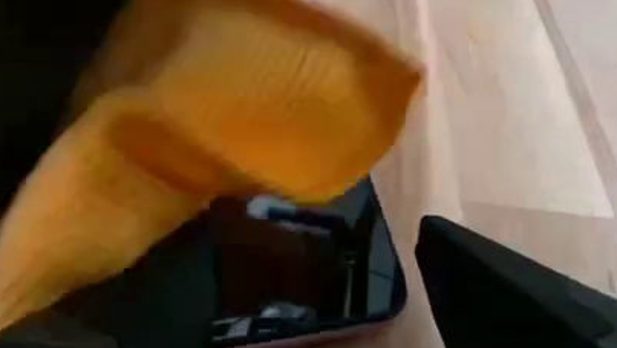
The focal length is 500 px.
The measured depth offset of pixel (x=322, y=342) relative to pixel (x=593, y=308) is 2.7 cm.
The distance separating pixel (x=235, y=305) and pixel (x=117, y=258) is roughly 3.0 cm.
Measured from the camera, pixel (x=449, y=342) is 9.6 cm away.
